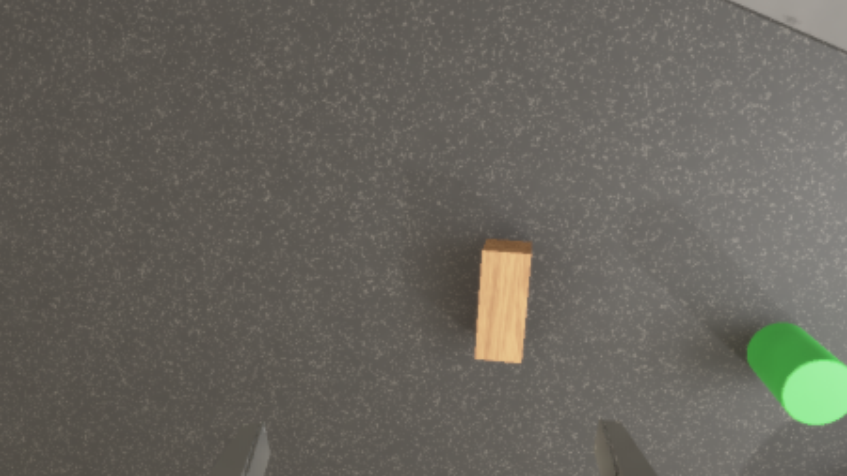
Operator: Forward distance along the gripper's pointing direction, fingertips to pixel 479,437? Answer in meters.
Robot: 0.222 meters
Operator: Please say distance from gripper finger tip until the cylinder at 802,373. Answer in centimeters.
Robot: 27.2 centimeters
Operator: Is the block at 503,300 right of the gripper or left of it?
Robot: right
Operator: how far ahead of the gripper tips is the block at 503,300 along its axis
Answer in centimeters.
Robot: 21.6 centimeters
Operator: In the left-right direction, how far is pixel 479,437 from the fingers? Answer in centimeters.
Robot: right: 3.0 centimeters
